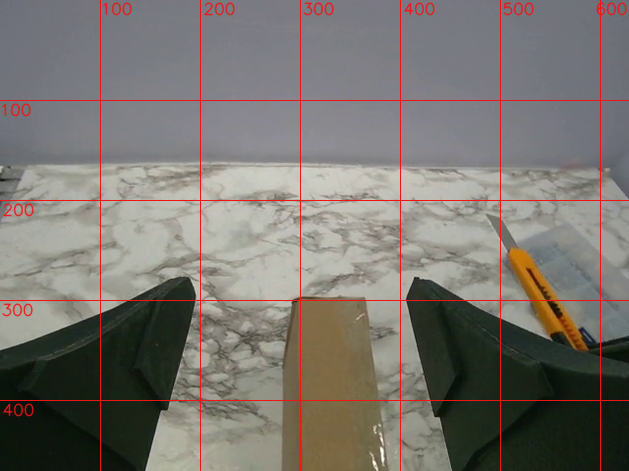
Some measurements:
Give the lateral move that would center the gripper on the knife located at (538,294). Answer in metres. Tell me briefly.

Estimate: 0.224 m to the right.

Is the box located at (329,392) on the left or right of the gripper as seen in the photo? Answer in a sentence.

The answer is right.

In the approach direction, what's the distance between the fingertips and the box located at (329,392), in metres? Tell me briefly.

Looks like 0.014 m.

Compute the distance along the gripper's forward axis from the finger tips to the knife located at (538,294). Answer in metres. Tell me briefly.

Approximately 0.118 m.

